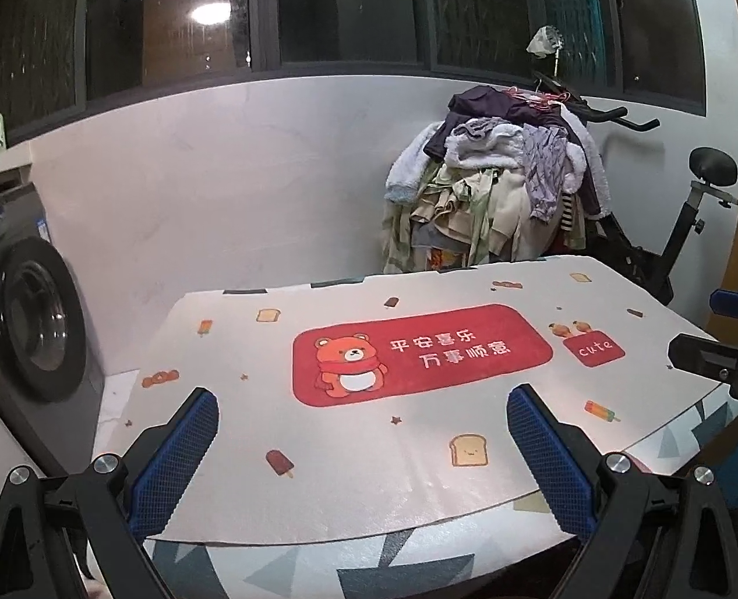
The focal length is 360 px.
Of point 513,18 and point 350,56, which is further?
point 513,18

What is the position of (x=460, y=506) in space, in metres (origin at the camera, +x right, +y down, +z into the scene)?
(0.088, 0.199, 0.295)

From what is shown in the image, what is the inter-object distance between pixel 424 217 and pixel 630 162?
1.049m

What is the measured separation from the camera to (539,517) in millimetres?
272

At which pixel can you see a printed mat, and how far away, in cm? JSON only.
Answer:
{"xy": [363, 475], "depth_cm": 33.5}

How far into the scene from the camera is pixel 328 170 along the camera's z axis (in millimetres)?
1241

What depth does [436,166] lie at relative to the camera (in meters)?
1.143

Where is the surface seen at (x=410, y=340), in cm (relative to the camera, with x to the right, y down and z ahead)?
(6.4, 6.2, 54.2)

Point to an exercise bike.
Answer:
[681,231]

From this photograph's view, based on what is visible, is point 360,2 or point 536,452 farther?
point 360,2

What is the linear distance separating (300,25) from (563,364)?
145.1 cm

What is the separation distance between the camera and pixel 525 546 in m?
0.252

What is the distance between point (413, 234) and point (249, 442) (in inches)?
39.01

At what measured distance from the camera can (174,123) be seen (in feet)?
3.088

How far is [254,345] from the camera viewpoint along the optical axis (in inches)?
21.29

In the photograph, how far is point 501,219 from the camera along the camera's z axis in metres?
0.946

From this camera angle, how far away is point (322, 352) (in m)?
0.524

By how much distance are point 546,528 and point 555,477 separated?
0.282 metres
